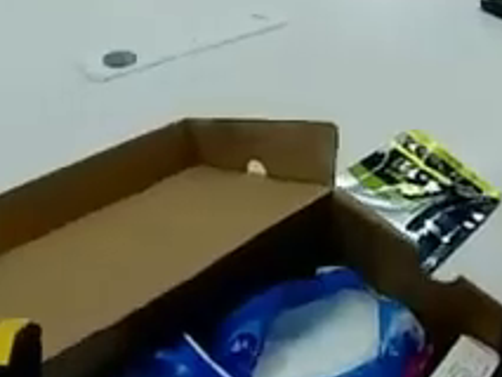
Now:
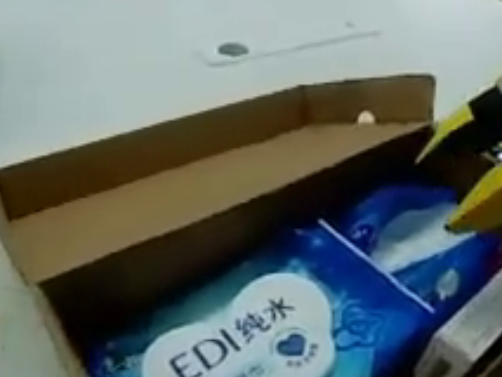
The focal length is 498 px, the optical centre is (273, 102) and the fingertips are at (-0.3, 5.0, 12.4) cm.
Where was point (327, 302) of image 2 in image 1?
out of view
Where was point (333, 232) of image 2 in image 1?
[202, 353]
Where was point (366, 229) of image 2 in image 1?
[247, 340]
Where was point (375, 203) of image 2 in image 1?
[255, 308]
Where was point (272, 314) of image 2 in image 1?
out of view
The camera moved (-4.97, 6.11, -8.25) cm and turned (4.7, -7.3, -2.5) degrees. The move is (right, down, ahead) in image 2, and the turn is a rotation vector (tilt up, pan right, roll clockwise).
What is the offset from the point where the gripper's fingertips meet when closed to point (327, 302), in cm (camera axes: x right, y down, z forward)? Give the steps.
Same point in image 1: out of view, so can't triangulate
Estimated depth ≈ 26.2 cm
Right of the camera ≈ 3.0 cm
Down from the camera ≈ 11.2 cm
From the fingertips = (right, down, depth) - fingertips = (3.0, 11.2, 26.2) - (-0.3, 5.0, 12.4) = (3.3, 6.2, 13.8) cm
Would the fingertips close on that exact spot? no
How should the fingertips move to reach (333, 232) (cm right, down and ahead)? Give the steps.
Same point in image 1: (202, 353)
Lens distortion: too large to triangulate
Estimated depth ≈ 29.7 cm
Right of the camera ≈ 3.7 cm
Down from the camera ≈ 8.0 cm
From the fingertips = (right, down, depth) - fingertips = (3.7, 8.0, 29.7) - (-0.3, 5.0, 12.4) = (4.0, 3.0, 17.3) cm
Would the fingertips close on that exact spot? no
